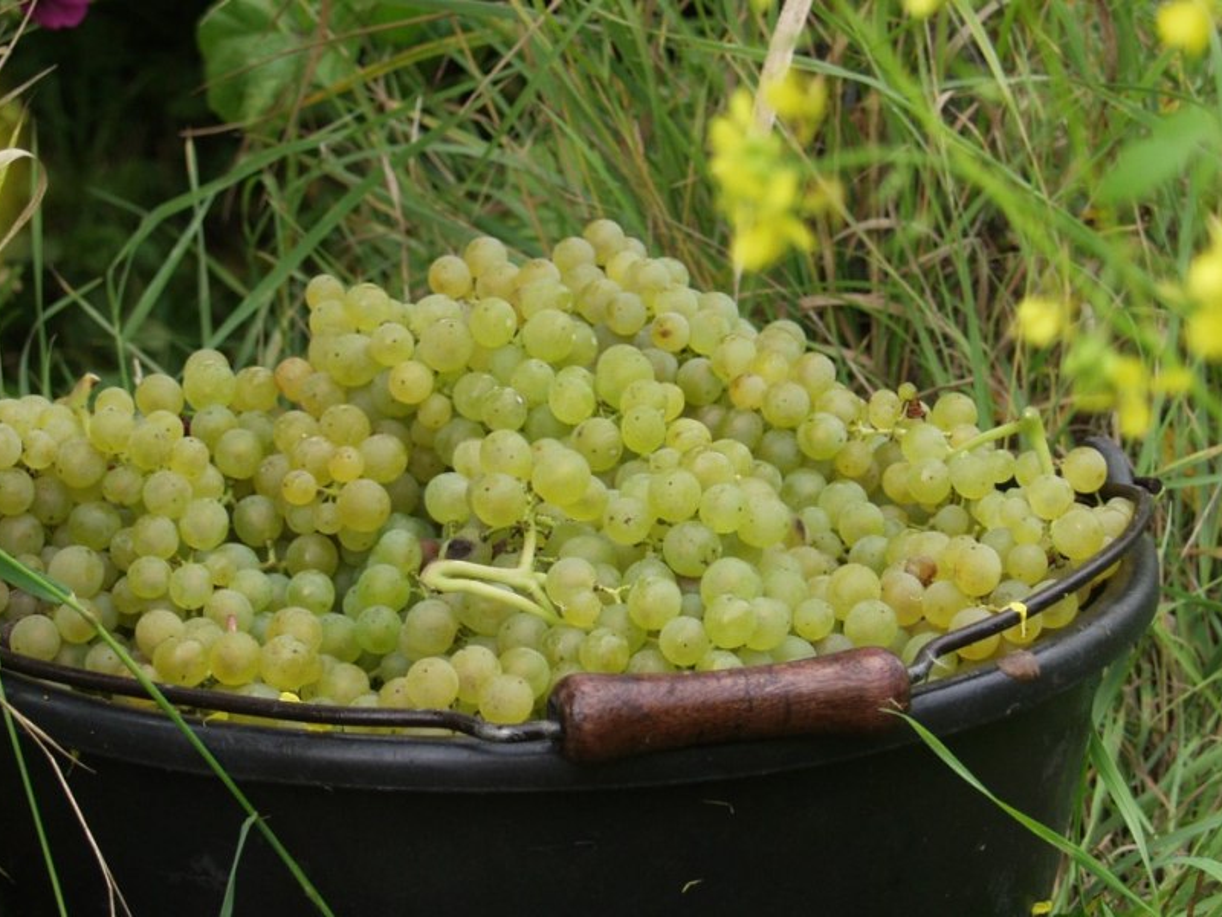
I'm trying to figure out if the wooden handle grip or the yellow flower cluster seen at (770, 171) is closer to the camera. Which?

The yellow flower cluster.

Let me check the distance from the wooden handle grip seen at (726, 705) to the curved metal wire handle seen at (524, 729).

5.2 centimetres.

